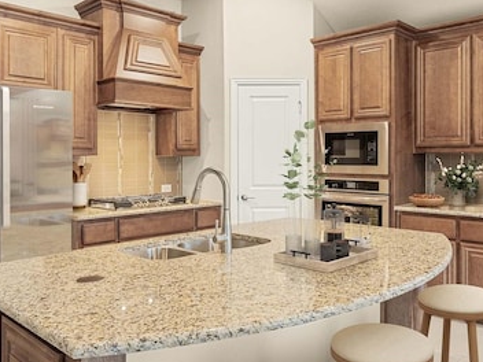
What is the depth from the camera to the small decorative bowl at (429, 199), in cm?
409.0
